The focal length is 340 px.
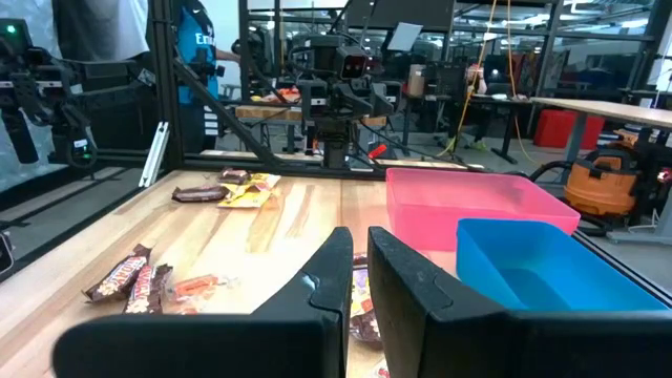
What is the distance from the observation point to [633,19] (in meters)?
4.562

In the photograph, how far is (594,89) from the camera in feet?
15.569

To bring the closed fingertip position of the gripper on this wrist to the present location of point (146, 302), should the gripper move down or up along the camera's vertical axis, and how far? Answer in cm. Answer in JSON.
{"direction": "down", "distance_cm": 9.0}

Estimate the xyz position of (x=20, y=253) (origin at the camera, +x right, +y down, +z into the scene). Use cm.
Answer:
(-38.9, 8.2, 42.2)

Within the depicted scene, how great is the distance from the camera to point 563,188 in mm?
3124

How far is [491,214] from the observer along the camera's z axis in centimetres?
45.9

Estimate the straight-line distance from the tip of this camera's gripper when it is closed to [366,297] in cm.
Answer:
28.7

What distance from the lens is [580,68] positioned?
4.746 meters

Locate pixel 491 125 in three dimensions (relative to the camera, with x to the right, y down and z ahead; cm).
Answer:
(212.7, -83.7, 462.4)

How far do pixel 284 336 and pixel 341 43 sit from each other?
2.088 feet

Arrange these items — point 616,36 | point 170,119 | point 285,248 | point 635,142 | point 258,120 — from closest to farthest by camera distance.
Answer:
point 285,248
point 170,119
point 258,120
point 635,142
point 616,36

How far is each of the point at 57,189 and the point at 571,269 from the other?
3766 mm

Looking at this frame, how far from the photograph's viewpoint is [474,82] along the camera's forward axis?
407.5 centimetres

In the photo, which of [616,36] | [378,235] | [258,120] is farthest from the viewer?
[616,36]

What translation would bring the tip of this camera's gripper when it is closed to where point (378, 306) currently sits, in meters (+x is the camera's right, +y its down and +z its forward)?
(0.001, 0.014, -0.015)

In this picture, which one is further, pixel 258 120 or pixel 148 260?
pixel 258 120

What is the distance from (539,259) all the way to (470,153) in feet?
13.606

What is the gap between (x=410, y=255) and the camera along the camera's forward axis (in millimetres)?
85

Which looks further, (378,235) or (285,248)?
(285,248)

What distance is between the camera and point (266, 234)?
0.505 metres

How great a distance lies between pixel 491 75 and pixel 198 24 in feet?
12.344

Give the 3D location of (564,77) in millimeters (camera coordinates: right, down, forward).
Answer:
(3249, -1557, 4805)

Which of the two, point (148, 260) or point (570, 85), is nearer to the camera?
point (148, 260)

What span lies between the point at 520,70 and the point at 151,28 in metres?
4.966

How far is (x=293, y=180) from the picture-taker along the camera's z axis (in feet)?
2.458

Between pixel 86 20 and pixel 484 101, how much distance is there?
13.310 ft

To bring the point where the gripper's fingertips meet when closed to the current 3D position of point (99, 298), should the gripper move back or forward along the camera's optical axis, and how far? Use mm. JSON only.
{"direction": "forward", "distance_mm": 224}
